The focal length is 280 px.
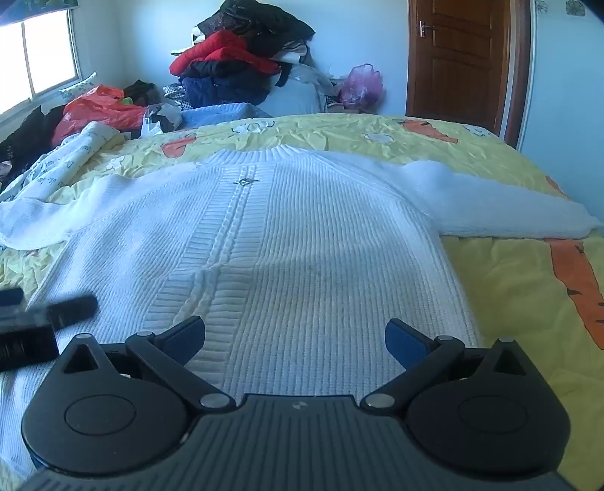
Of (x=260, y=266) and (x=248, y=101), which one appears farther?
(x=248, y=101)

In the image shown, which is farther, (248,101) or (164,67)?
(164,67)

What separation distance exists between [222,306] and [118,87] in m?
2.890

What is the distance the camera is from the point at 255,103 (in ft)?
4.953

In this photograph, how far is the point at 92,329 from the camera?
0.692 feet

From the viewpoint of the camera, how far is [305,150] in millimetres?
448

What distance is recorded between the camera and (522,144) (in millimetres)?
923

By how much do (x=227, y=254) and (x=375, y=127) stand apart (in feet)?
1.539

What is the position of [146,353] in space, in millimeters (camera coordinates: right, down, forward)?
(-46, 31, 73)

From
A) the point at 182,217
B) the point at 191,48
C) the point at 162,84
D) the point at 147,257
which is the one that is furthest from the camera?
the point at 162,84

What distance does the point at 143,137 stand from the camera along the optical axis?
722 millimetres

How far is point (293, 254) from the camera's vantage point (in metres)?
0.275

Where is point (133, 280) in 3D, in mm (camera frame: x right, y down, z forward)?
(-173, 28, 258)

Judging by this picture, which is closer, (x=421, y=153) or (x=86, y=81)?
(x=421, y=153)

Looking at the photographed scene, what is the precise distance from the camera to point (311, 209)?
1.069 ft

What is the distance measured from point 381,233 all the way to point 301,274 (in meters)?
0.098

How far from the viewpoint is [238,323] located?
0.219 meters

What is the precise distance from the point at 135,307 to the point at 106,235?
0.494ft

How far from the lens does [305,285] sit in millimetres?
245

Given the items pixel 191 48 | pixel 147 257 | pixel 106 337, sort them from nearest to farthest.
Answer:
1. pixel 106 337
2. pixel 147 257
3. pixel 191 48

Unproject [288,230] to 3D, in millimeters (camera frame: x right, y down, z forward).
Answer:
(-10, -25, 300)

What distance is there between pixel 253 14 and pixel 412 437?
202.7 cm

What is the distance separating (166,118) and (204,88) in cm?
78.0
